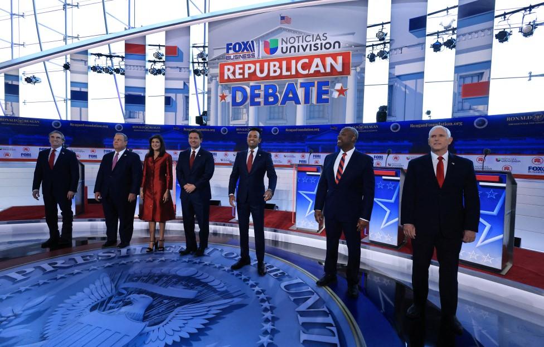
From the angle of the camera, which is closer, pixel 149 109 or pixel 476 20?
pixel 476 20

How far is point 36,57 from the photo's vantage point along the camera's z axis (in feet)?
31.3

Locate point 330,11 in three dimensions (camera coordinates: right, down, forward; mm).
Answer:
(1636, -4504, 7477)

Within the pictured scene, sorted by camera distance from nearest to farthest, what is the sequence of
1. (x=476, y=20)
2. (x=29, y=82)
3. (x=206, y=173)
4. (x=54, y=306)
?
(x=54, y=306) → (x=206, y=173) → (x=476, y=20) → (x=29, y=82)

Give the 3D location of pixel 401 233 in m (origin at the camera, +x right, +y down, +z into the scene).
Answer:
(1.58, 0.73, 3.29)

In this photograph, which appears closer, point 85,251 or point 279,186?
point 85,251

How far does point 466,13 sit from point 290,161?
217 inches

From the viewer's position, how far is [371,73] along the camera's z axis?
27.8ft

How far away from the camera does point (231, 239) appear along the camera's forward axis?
4.03 meters

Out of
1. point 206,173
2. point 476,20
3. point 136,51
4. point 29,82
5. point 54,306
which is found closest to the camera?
point 54,306

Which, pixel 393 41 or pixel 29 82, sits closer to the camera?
pixel 393 41

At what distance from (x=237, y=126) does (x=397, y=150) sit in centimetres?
407

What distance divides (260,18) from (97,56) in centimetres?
737

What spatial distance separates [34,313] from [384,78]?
9.35 meters

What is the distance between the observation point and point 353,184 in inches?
87.0

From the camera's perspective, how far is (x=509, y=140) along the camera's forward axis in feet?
15.6

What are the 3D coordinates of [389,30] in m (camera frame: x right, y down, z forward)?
(3.54, -4.30, 8.12)

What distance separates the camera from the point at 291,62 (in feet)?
25.2

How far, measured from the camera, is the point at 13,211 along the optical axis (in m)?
4.85

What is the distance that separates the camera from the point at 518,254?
2.96 metres

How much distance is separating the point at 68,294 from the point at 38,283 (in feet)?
1.57

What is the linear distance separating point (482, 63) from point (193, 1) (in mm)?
9175

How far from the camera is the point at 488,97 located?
6102mm
